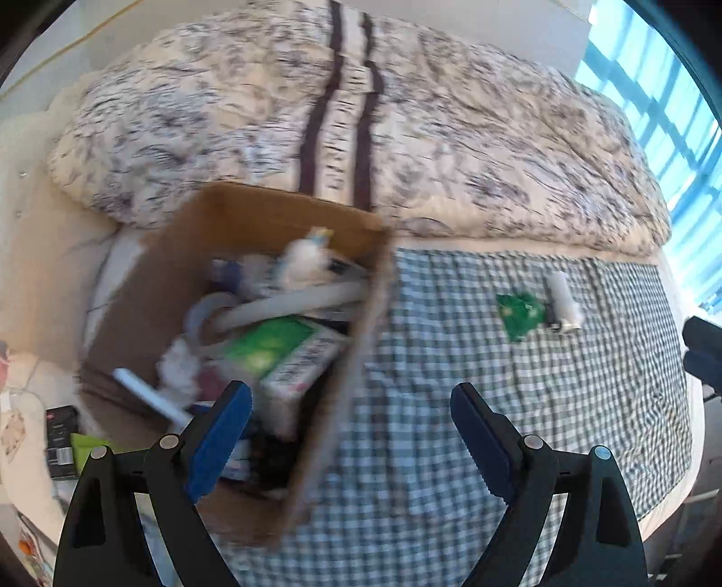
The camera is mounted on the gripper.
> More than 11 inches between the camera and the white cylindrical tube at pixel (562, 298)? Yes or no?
Yes.
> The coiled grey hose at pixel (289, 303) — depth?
9.5 inches.
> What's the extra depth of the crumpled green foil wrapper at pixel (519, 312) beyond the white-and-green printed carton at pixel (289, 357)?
4.8 inches.
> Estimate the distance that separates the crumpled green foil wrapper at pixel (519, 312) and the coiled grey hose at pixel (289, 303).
12.0 inches.
